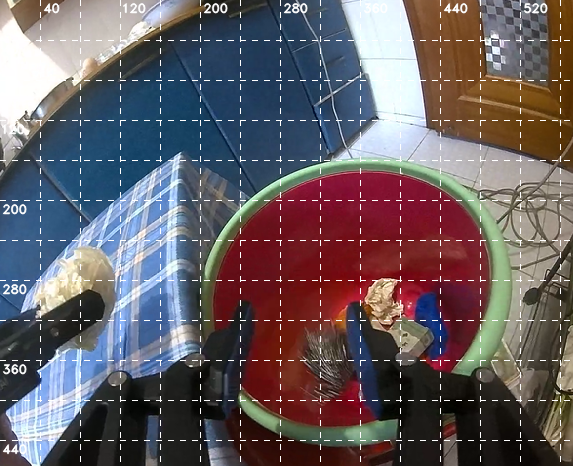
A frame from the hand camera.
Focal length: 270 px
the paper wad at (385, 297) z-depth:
35.9 cm
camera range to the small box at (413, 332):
28.6 cm
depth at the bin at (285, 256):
30.9 cm
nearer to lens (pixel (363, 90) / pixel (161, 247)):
Pixel (161, 247)
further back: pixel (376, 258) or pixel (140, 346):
Pixel (376, 258)
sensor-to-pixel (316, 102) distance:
97.0 cm
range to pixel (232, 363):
8.0 cm
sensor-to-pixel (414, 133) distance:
108.0 cm
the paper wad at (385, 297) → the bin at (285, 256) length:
16.4 cm
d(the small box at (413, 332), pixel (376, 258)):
11.0 cm
